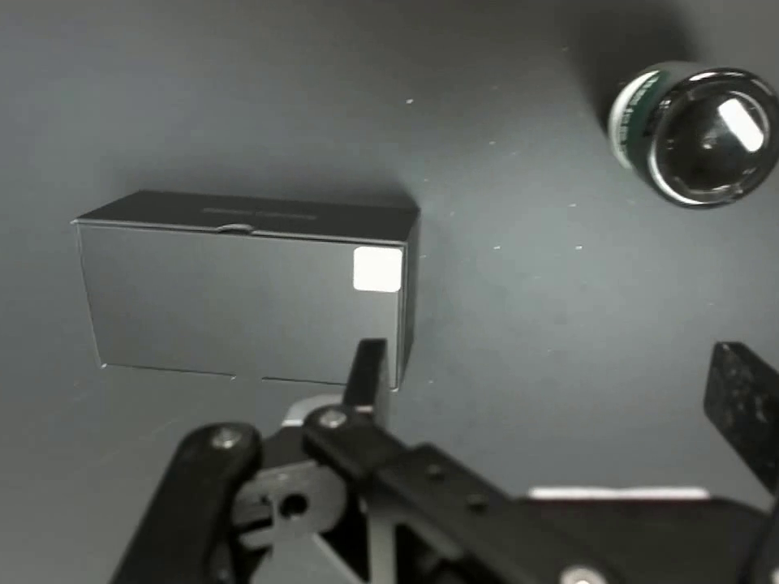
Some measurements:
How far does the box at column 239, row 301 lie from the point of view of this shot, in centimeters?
The camera is 36.6 centimeters from the box at column 239, row 301.
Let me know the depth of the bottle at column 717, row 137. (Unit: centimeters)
The camera is 25.4 centimeters from the bottle at column 717, row 137.
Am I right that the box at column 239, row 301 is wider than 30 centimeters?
No
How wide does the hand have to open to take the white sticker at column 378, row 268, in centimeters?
My estimate is 2.9 centimeters.
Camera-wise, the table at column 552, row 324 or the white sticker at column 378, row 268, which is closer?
The white sticker is closest.
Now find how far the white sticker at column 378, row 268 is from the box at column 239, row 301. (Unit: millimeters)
It's about 90 millimeters.
